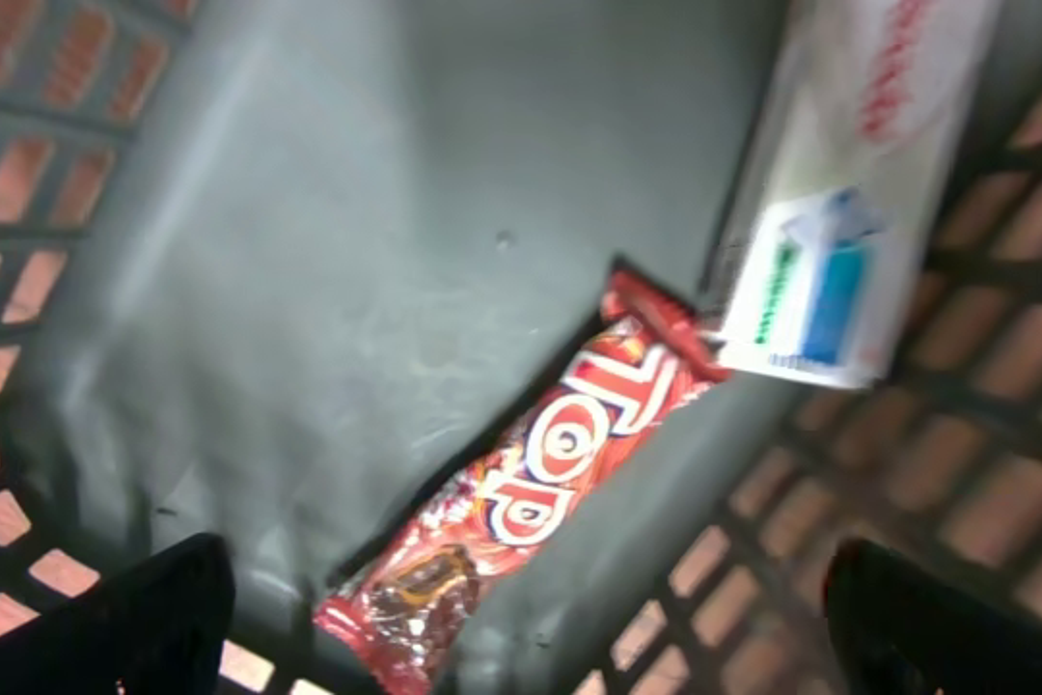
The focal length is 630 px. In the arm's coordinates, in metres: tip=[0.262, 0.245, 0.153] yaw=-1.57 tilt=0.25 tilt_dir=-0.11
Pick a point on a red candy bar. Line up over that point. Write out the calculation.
Red candy bar: at (558, 473)
Where the gripper would land: (511, 368)
Error right in the image ≈ 0.016 m
Error up in the image ≈ -0.031 m
Image right, in the arm's axes = (cos(yaw), sin(yaw)) = (cos(-1.57), sin(-1.57)) = (0.001, -1.000)
Image up, in the arm's axes = (-sin(yaw), cos(yaw)) = (1.000, 0.001)
Move = error right · image right + error up · image up = 0.016 · (0.001, -1.000) + (-0.031) · (1.000, 0.001) = (-0.031, -0.016) m
Goal = tip + move = (0.262, 0.245) + (-0.031, -0.016) = (0.231, 0.229) m
Distance to move = √((-0.031)² + (-0.016)²) = 0.035 m
Lined up before moving (within 0.02 m)? 0.035 ≥ 0.02, so no
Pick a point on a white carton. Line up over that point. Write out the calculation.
White carton: at (857, 176)
Where the gripper would land: (511, 368)
Error right in the image ≈ 0.099 m
Error up in the image ≈ 0.066 m
Image right, in the arm's axes = (cos(yaw), sin(yaw)) = (cos(-1.57), sin(-1.57)) = (0.001, -1.000)
Image up, in the arm's axes = (-sin(yaw), cos(yaw)) = (1.000, 0.001)
Move = error right · image right + error up · image up = 0.099 · (0.001, -1.000) + 0.066 · (1.000, 0.001) = (0.066, -0.099) m
Goal = tip + move = (0.262, 0.245) + (0.066, -0.099) = (0.328, 0.146) m
Distance to move = √(0.066² + (-0.099)²) = 0.119 m
Lined up before moving (within 0.02 m)? 0.119 ≥ 0.02, so no
